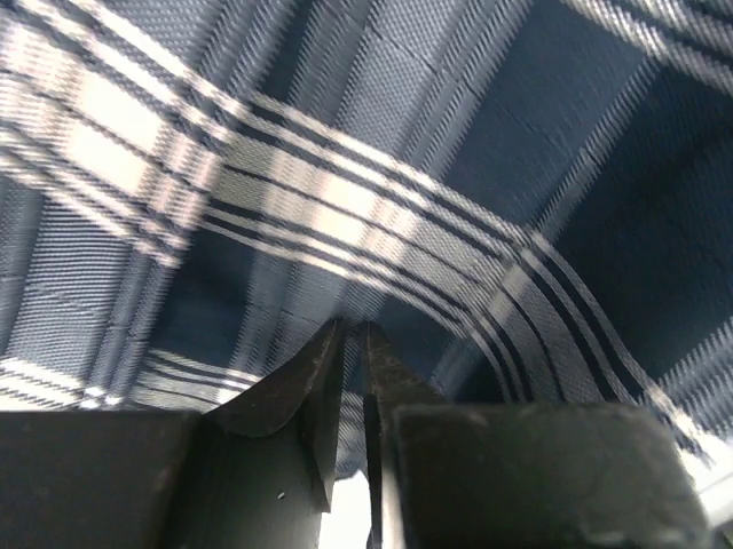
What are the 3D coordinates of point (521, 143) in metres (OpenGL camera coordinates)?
(0.044, 0.039, -0.126)

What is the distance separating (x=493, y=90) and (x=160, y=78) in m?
0.086

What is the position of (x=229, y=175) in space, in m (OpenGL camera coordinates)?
(-0.038, 0.029, -0.123)

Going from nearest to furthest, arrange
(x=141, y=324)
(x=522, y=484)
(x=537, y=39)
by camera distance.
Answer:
1. (x=522, y=484)
2. (x=537, y=39)
3. (x=141, y=324)

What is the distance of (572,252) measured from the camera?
0.138 meters

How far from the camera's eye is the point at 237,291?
0.142 metres

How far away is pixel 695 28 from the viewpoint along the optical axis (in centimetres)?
10.9

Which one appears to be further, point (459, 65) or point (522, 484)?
point (459, 65)

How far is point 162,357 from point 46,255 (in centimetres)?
4.7

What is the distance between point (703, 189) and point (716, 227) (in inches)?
0.42

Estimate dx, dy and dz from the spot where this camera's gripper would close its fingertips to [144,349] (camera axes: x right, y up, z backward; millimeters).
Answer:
(-69, -7, -1)

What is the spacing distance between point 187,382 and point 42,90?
99 millimetres

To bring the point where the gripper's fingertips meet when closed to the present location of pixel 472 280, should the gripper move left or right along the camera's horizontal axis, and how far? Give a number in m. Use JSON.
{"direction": "right", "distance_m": 0.041}

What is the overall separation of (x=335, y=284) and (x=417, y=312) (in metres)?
0.030

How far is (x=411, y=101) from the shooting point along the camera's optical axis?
0.118 meters

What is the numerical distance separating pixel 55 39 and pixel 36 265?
6.4cm

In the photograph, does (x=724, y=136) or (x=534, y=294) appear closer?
(x=724, y=136)

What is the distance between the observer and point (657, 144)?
0.402 ft

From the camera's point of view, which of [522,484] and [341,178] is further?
[341,178]

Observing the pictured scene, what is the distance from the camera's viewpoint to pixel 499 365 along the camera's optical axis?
15.8cm

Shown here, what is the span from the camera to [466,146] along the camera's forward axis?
0.125 meters

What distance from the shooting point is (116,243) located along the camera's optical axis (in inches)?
5.11

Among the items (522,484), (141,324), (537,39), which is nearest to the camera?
(522,484)

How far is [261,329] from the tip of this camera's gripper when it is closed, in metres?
0.029

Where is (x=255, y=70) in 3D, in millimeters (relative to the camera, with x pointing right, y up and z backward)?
(-28, 53, -113)

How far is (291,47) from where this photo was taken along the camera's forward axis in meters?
0.111
